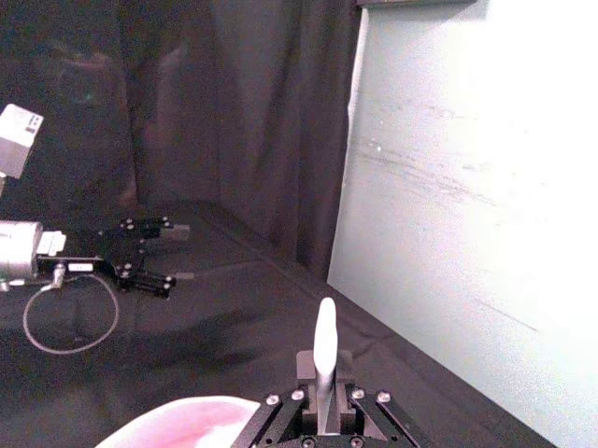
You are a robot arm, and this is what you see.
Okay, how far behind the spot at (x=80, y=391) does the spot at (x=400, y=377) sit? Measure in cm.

6.5cm more distance.

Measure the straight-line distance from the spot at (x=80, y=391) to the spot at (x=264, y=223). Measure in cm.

~64.9cm

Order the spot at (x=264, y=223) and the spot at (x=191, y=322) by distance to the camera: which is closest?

The spot at (x=191, y=322), I think.

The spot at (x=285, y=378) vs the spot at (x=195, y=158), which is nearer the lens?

The spot at (x=285, y=378), by the look of it.

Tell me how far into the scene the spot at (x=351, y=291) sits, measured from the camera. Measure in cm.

100.0cm from the camera.

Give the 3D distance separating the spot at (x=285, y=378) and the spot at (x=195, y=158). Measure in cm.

I get 61.5cm.

